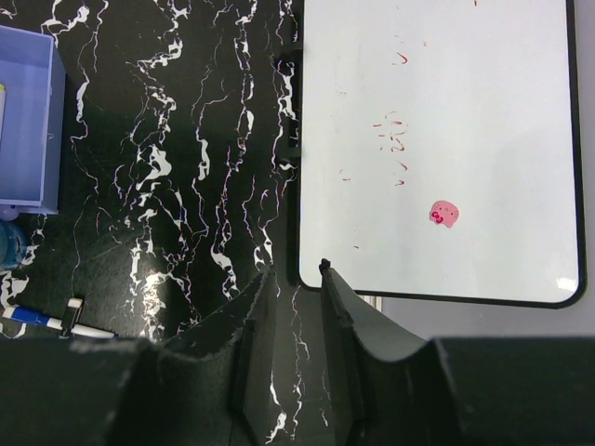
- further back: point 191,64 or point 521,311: Point 191,64
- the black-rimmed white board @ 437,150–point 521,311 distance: 182 millimeters
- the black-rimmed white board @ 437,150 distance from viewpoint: 384 millimeters
